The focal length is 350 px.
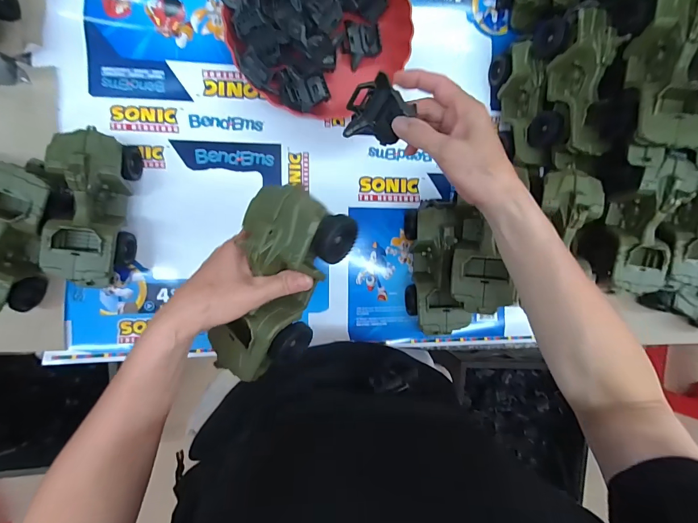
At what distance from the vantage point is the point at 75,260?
412 millimetres

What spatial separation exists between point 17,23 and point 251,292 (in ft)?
1.618

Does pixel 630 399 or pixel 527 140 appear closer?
pixel 630 399

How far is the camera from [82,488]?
9.75 inches

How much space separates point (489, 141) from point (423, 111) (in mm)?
71

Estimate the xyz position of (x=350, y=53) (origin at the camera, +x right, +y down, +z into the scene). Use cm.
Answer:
(0.2, -29.8, 49.9)

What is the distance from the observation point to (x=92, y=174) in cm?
40.6

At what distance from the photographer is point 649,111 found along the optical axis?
37.3 cm

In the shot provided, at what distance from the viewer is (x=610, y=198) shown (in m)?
0.474

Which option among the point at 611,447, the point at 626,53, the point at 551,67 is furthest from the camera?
the point at 551,67

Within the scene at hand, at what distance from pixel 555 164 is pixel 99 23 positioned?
2.059 feet

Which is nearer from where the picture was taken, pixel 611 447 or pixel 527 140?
pixel 611 447

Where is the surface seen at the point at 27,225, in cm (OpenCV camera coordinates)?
(-37.6, -4.2, 40.8)

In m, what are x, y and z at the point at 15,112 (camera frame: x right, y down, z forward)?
(-0.431, -0.192, 0.449)

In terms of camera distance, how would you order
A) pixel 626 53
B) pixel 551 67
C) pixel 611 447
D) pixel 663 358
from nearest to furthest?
pixel 611 447, pixel 626 53, pixel 551 67, pixel 663 358

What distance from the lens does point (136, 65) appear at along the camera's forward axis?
0.473 meters

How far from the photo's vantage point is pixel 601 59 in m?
0.418

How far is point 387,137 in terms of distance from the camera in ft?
1.066

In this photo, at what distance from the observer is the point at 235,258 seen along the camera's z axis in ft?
0.997

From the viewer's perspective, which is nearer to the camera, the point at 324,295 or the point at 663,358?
the point at 324,295

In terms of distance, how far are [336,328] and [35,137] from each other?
47.5 cm

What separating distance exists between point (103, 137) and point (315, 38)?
28.2 centimetres

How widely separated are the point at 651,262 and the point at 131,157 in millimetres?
690
